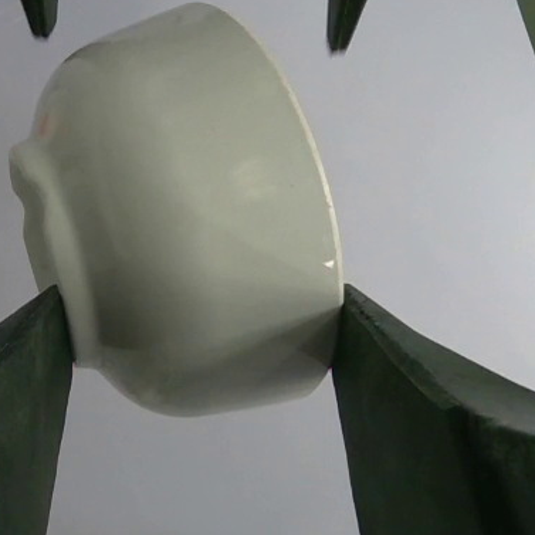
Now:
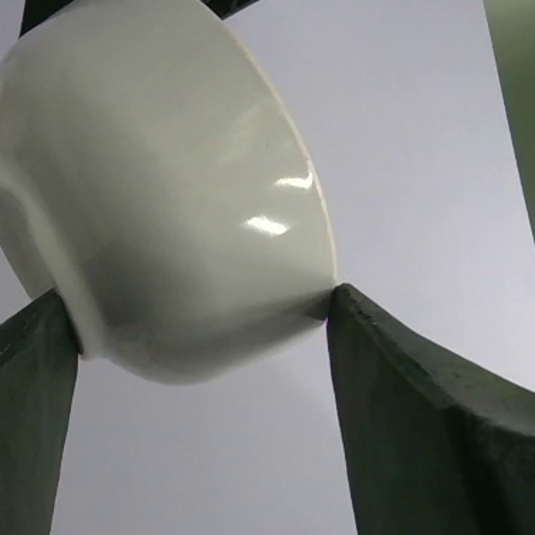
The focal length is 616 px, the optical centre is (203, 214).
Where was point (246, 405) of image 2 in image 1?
hidden
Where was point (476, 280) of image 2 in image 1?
[499, 177]
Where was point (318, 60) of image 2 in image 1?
out of view
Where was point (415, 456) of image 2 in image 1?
on the gripper
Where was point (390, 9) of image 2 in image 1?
out of view
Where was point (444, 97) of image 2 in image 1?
out of view
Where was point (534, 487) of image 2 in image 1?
on the gripper
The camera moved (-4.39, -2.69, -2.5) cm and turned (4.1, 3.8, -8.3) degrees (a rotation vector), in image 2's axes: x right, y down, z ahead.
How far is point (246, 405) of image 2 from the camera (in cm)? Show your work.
Match in image 1: hidden, so can't triangulate
Estimated depth ≈ 73.5 cm
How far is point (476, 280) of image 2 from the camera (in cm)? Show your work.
Match in image 1: (499, 177)
Lens distortion: small
With the camera's turn undone = (499, 177) rotated by (-4.1, -3.8, 8.3) degrees = (450, 260)
Parallax in x = 450 − 476 = -26 px
Pixels from centre = 450 − 203 = 247 px
Depth = (focal length × move right − pixels from centre × move ahead) / parallax = (616 × (-4.39) − 247 × (-2.5)) / (-26) = (-2704.24 − (-617.5)) / (-26) = -2086.74 / (-26) = 80.3 cm
